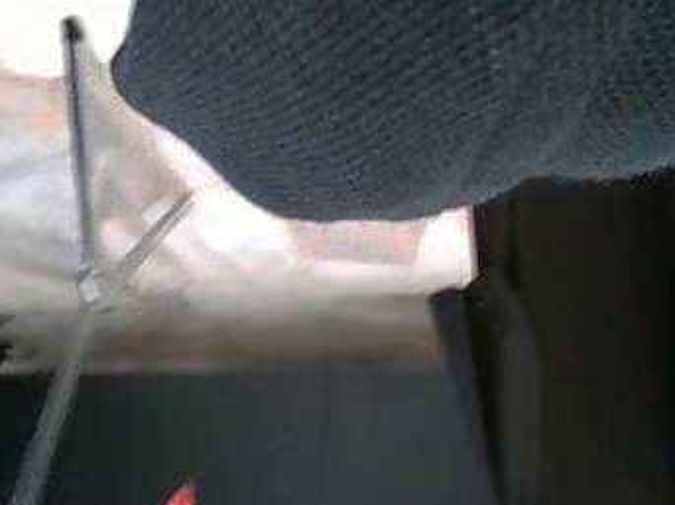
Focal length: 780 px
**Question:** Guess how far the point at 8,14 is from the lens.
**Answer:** 1048 millimeters.

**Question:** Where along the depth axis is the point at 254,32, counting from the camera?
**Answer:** 87 millimeters.

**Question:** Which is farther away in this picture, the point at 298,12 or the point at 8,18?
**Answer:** The point at 8,18.

